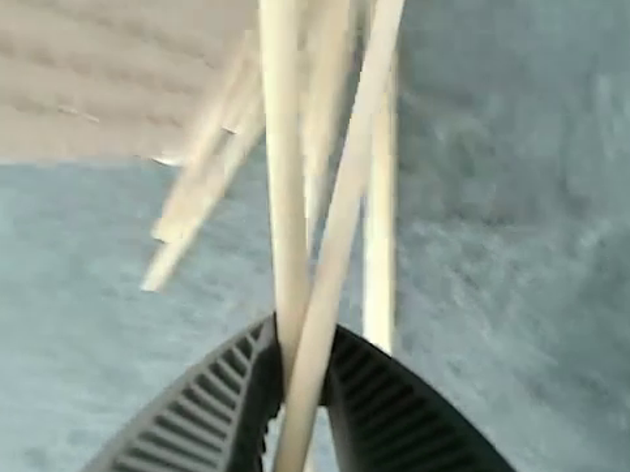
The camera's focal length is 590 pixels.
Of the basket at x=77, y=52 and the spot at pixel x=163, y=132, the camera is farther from the spot at pixel x=163, y=132.
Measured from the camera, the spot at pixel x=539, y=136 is 23.2 centimeters away.
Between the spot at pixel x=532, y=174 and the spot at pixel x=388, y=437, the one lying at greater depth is the spot at pixel x=532, y=174.
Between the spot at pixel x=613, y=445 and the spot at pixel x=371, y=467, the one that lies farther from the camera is the spot at pixel x=613, y=445.
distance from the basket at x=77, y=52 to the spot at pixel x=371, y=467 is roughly 16.5 centimeters
